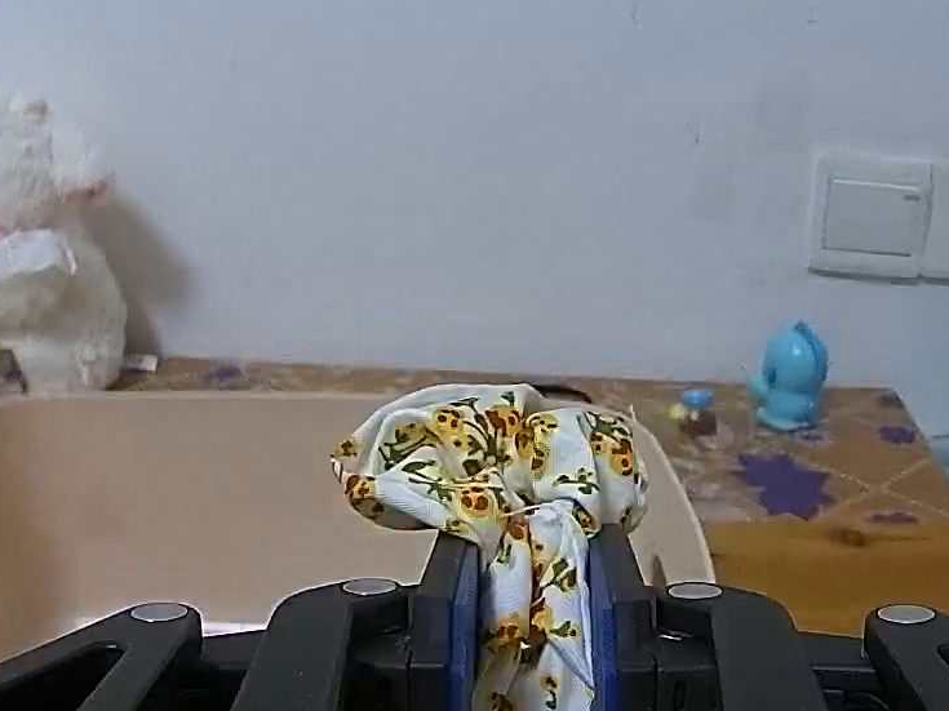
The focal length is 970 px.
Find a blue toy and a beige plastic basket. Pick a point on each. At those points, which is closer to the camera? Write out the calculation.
Blue toy: pixel (794, 360), depth ≈ 60.4 cm
Beige plastic basket: pixel (70, 512), depth ≈ 39.1 cm
Comparison: 39.1 < 60.4
Closer: beige plastic basket
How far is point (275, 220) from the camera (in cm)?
68.0
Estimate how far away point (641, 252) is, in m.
0.674
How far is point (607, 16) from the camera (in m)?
0.619
